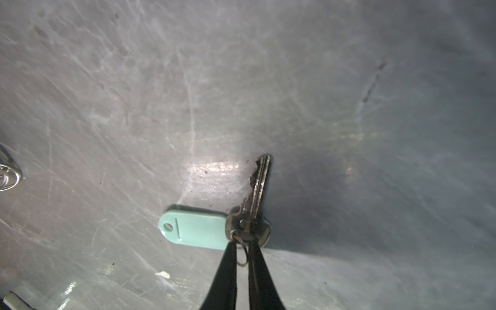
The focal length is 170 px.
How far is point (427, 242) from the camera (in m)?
0.076
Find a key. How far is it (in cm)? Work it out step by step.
Location: (245, 220)
Opposite edges: (245, 239), (267, 154)
Span in the image = sqrt((267 - 245)^2 + (239 - 154)^2) = 88 px
Physical span ≈ 4.6 cm
Distance = focal length * physical span / span in the image = 170 * 4.6 / 88 = 8.9 cm
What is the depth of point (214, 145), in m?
0.084
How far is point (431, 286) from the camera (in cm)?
8.3
